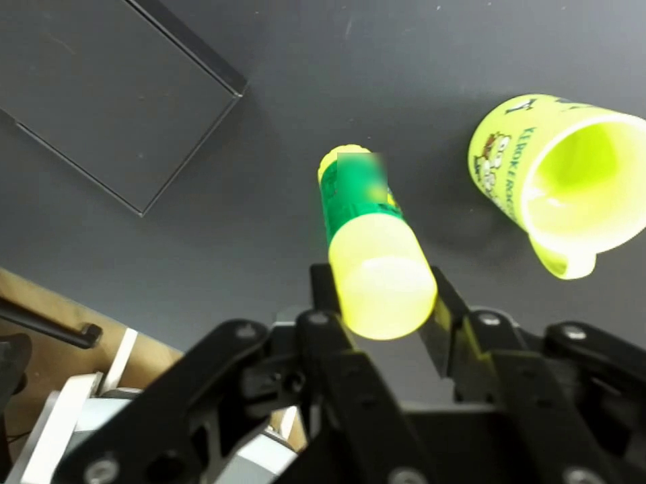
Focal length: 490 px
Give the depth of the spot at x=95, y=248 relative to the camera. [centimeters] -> 39.6 centimetres
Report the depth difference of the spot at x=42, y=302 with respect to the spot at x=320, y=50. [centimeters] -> 81.9 centimetres
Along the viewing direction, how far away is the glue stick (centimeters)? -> 18.7 centimetres
